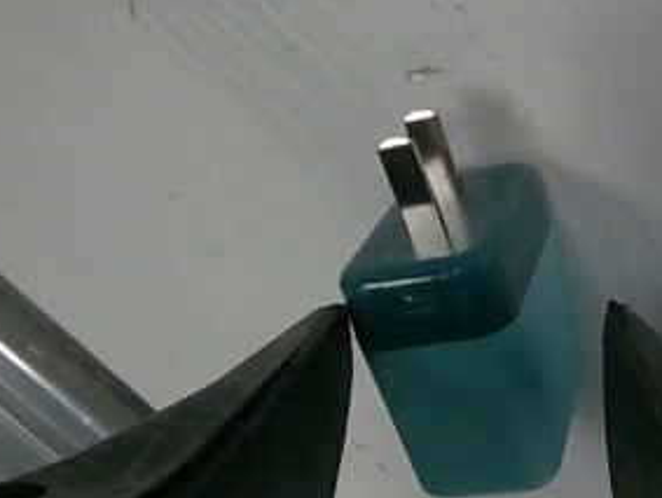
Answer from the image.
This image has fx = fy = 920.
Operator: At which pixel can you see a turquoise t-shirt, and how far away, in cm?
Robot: I don't see a turquoise t-shirt.
Operator: i need the depth for the surface at (10, 342)
Answer in cm. Reply in plain English.
Robot: Estimated at 23.2 cm.
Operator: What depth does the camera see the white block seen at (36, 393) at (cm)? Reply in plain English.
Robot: There isn't a white block in this view.
Operator: Is there a small teal two-pronged plug in this image? Write 1 for yes and 0 for no.
Robot: 1
